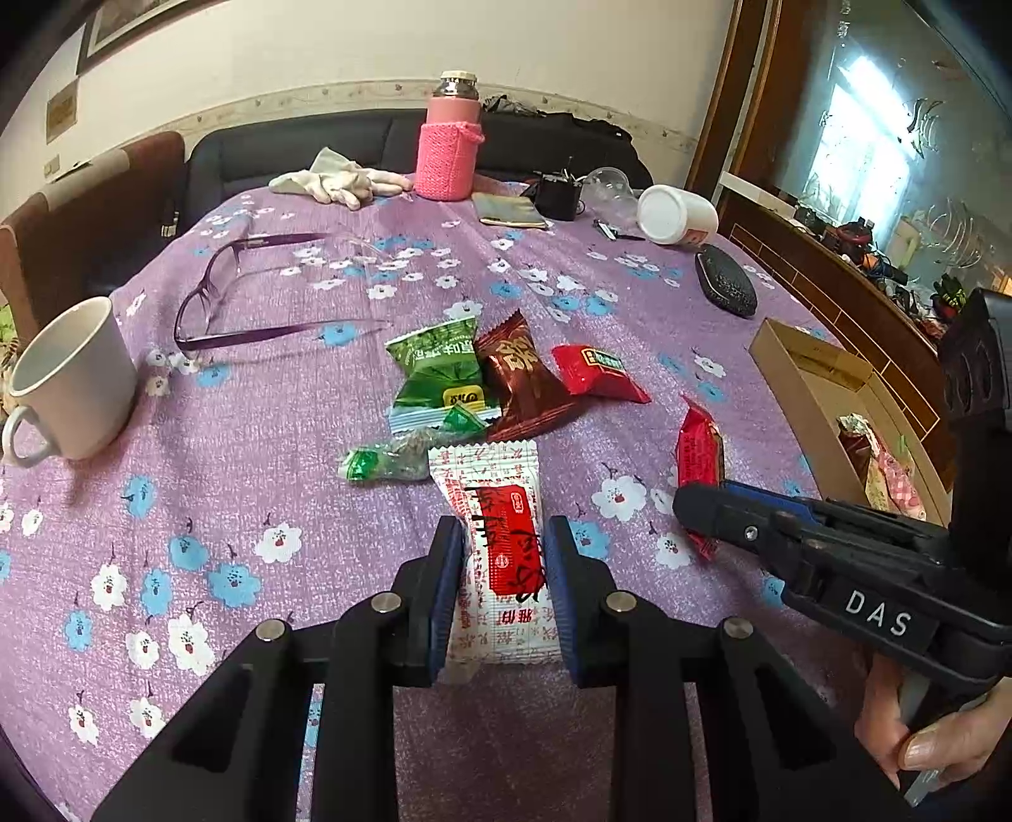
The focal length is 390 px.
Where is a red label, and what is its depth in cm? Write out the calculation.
Location: (507, 523)
Opposite edges: (487, 547), (536, 535)
Size in the image = sqrt((536 - 487)**2 + (547 - 535)**2) = 50 px
True size ~ 1.5 cm
Distance = focal length * true size / size in the image = 390 * 1.5 / 50 = 11.7 cm
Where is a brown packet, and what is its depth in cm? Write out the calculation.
Location: (536, 401)
Opposite edges: (477, 338), (544, 432)
Size in the image = sqrt((544 - 477)**2 + (432 - 338)**2) = 115 px
True size ~ 6.2 cm
Distance = focal length * true size / size in the image = 390 * 6.2 / 115 = 21.0 cm
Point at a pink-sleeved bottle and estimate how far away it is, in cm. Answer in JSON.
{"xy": [455, 101], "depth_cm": 35.8}
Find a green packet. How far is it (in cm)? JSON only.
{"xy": [437, 358], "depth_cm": 17.9}
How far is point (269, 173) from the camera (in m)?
0.989
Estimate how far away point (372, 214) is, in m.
0.377
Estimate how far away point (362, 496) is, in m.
0.157
